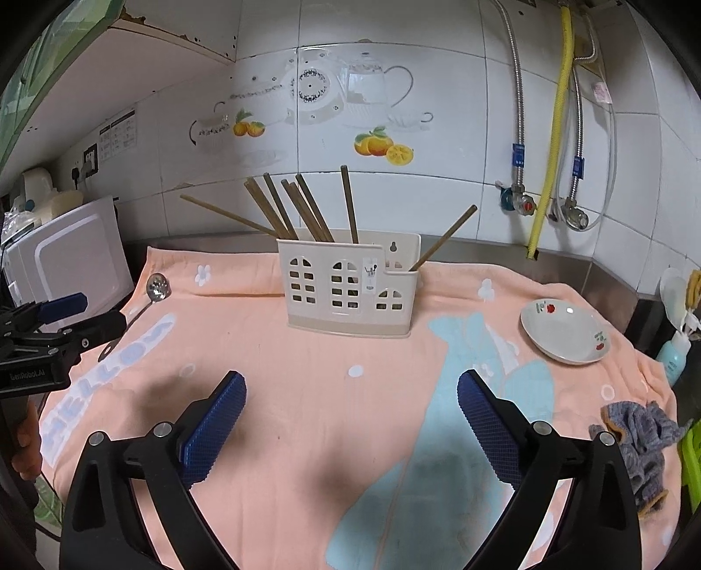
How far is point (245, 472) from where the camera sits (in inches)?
8.08

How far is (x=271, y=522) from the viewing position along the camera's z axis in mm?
163

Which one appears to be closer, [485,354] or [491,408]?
[491,408]

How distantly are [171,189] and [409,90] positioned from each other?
20.07 inches

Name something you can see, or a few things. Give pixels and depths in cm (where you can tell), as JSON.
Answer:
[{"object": "small white dish", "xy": [563, 331], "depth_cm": 36.9}, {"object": "grey knitted cloth", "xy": [642, 447]}]

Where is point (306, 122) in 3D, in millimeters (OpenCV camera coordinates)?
(-73, -298, 385)

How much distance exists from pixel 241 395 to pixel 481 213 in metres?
0.478

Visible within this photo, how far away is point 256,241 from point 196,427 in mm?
448

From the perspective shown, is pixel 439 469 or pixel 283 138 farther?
pixel 283 138

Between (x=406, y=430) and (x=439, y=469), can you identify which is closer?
(x=439, y=469)

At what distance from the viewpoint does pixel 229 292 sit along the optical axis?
0.489m

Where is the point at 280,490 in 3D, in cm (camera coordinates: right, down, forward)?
(-6.3, 17.3, 19.3)

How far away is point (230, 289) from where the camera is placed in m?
0.489

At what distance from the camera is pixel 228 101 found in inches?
14.31

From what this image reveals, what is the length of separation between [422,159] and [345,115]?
15.0 centimetres

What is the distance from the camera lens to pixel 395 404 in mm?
289

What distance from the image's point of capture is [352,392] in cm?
30.4

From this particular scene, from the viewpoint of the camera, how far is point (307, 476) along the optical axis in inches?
8.22
